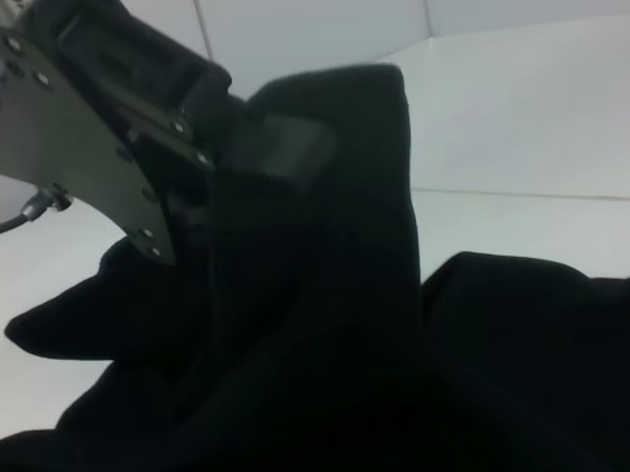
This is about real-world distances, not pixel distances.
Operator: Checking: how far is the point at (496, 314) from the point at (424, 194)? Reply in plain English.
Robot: In the real scene, the point at (496, 314) and the point at (424, 194) are separated by 24.4 cm, point to point.
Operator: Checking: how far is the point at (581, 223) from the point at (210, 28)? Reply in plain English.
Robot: In the real scene, the point at (581, 223) and the point at (210, 28) are separated by 64.5 cm, point to point.
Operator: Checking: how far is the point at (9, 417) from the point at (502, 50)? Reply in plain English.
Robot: In the real scene, the point at (9, 417) and the point at (502, 50) are separated by 77.7 cm, point to point.
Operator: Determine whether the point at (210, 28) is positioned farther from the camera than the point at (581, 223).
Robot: yes
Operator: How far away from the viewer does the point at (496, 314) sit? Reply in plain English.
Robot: As far as I can tell, the point at (496, 314) is 34.4 cm from the camera.
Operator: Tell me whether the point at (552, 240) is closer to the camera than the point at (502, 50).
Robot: yes
